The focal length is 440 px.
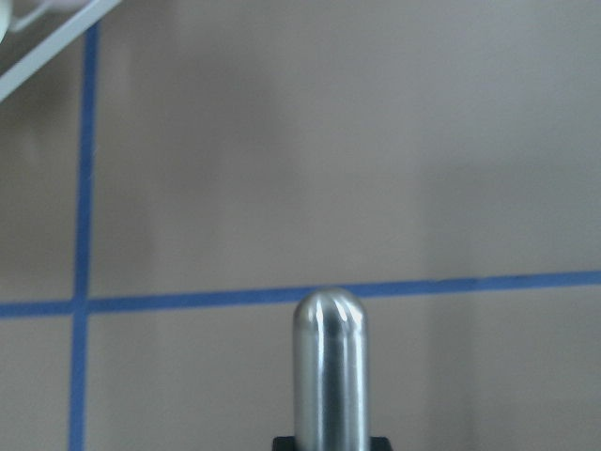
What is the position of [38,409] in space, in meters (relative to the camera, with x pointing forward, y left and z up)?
(0.302, 0.182, -0.126)

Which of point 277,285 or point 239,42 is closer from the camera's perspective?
point 277,285

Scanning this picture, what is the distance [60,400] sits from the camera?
11.98 inches

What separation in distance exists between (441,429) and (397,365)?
55mm

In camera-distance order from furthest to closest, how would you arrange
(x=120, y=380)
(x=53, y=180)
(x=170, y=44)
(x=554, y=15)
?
(x=554, y=15) > (x=170, y=44) > (x=53, y=180) > (x=120, y=380)

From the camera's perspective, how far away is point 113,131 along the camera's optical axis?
343 millimetres

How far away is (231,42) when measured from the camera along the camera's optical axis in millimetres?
363

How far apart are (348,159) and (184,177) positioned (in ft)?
0.43

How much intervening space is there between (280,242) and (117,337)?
136mm

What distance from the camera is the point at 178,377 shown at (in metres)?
0.31

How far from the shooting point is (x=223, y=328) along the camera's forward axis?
32.2cm

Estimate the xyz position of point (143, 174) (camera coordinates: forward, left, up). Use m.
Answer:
(0.339, 0.122, 0.042)

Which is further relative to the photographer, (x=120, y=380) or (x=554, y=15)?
(x=554, y=15)

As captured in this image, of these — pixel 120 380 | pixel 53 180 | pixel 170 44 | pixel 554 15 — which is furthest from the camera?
pixel 554 15

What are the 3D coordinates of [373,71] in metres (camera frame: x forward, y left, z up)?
(0.368, -0.061, 0.132)

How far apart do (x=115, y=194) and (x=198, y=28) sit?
0.504 feet

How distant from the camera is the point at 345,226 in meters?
0.34

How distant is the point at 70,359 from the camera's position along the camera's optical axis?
310 mm

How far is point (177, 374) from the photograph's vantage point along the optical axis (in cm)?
31.4

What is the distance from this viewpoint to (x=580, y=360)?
1.110 feet

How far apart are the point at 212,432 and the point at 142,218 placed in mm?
164

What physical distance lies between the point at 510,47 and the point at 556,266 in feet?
0.63
